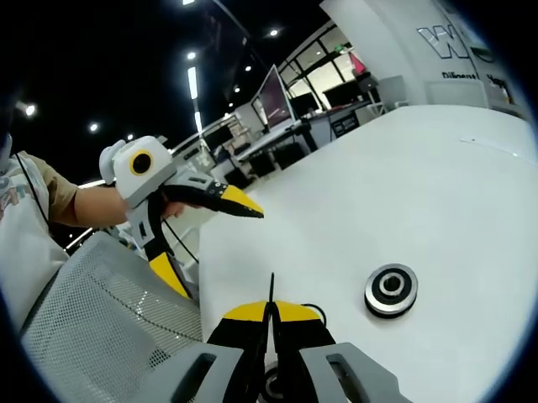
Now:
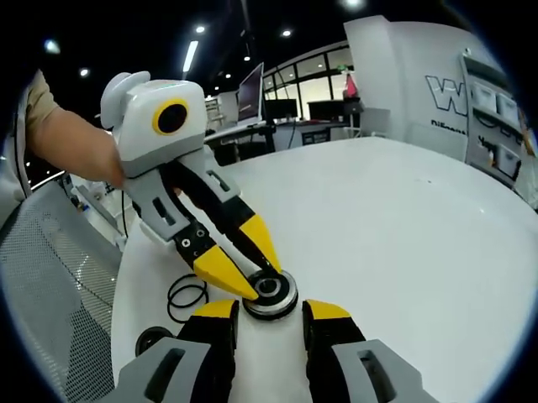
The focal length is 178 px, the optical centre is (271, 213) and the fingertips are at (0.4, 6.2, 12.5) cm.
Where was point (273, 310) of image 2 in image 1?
[400, 308]
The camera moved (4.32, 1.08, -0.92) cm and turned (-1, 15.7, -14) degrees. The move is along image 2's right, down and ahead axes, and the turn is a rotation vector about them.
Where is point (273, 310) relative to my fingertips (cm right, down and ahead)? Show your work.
In image 1: (400, 308)
Lens distortion: too large to triangulate
Depth by eye ≈ 10.9 cm
Right of the camera ≈ 0.2 cm
Down from the camera ≈ 6.6 cm
From the fingertips = (right, down, depth) - fingertips = (0.2, 6.6, 10.9) - (0.4, 6.2, 12.5) = (-0.2, 0.4, -1.6) cm
Between the fingers? yes
